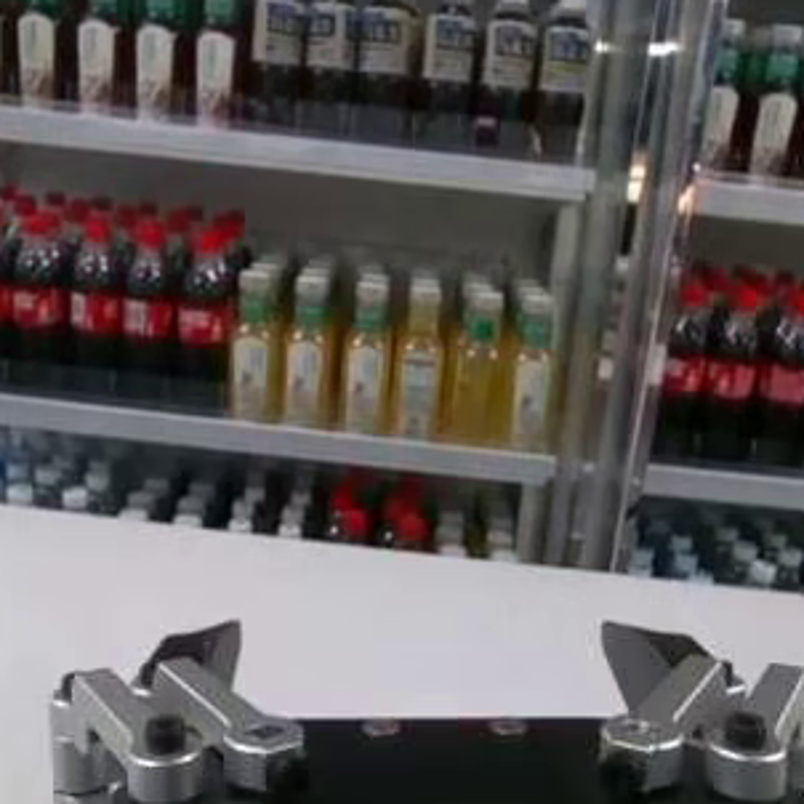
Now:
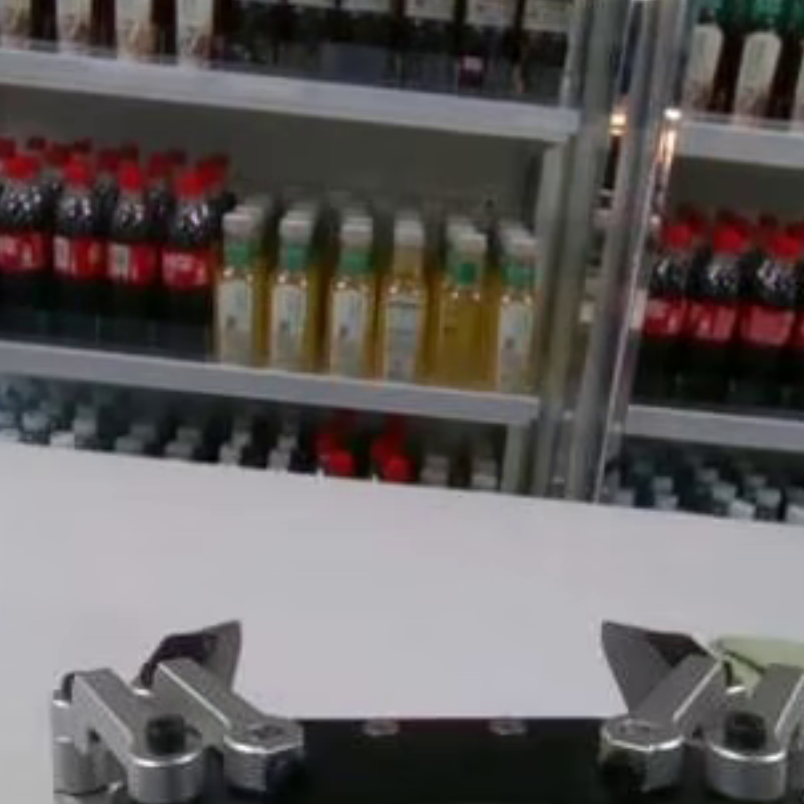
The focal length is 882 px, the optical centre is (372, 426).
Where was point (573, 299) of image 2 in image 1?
[590, 356]
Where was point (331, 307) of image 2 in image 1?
[346, 364]
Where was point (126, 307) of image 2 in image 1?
[141, 362]
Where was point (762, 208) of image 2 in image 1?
[779, 266]
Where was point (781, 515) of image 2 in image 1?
[803, 575]
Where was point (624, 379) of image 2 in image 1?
[643, 436]
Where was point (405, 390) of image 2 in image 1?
[421, 447]
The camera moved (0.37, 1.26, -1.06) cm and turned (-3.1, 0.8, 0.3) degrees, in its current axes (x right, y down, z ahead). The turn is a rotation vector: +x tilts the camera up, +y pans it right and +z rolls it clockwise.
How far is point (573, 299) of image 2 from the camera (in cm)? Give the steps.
Match in image 1: (590, 356)
Lens distortion: small
With the camera's turn undone = (590, 356) rotated by (3.1, -0.8, -0.3) degrees = (578, 307)
Parallax in y = 307 - 299 = 8 px, too small to triangulate
Estimated depth ~ 106.4 cm
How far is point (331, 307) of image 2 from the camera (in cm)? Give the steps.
Match in image 1: (346, 364)
Lens distortion: small
With the camera's turn undone = (346, 364) rotated by (3.1, -0.8, -0.3) degrees = (333, 316)
Parallax in y = 316 - 307 = 9 px, too small to triangulate
Estimated depth ~ 114.1 cm
